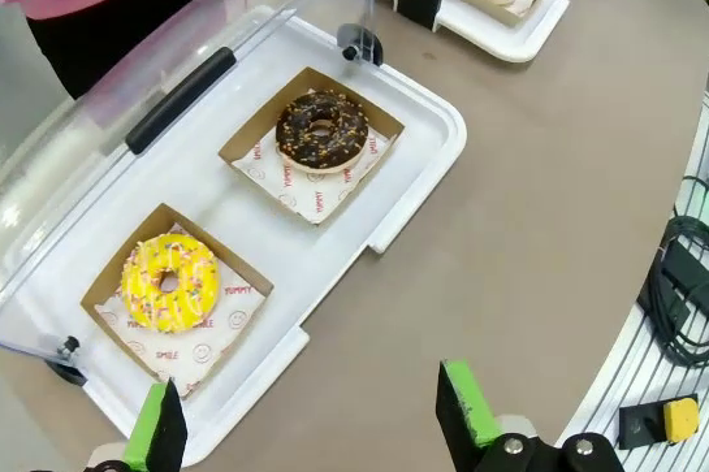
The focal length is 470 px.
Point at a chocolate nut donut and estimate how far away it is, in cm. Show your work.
Pixel: (324, 126)
Opposite edges: (276, 131), (367, 131)
Size in the image = 367 - 276 = 91 px
True size: about 9.1 cm
Distance = focal length * true size / size in the image = 470 * 9.1 / 91 = 47.0 cm
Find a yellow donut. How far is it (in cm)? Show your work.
Pixel: (176, 310)
Opposite edges: (170, 234), (170, 332)
Size in the image = 332 - 234 = 98 px
True size: about 9.1 cm
Distance = focal length * true size / size in the image = 470 * 9.1 / 98 = 43.6 cm
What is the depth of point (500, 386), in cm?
39.6
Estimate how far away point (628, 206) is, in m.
0.443
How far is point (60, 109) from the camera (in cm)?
168.1
